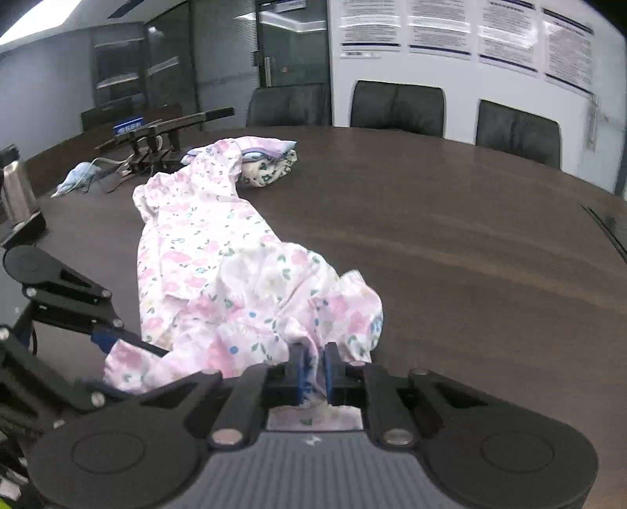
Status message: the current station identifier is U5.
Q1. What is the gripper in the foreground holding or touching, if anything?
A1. A floral-patterned fabric

Q2. How far back from the lens is the dark wooden table at <470, 243> in inches?
A2. 12 inches

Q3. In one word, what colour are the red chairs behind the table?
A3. Black

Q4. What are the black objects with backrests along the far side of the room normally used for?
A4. They are normally used for sitting on.

Q5. Okay, the spot at pixel <137, 74> versus the spot at pixel <193, 238>: which one's closer to the camera?
A5. the spot at pixel <193, 238>

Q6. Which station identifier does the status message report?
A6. The status message reports the station identifier U5.

Q7. From this vantage point, how far off is the light blue cloth at <75, 176> in inches?
A7. 29 inches

Q8. Report the point-to-point distance between the spot at pixel <137, 74> and the light blue cloth at <75, 176>. Use inches.
A8. 153 inches

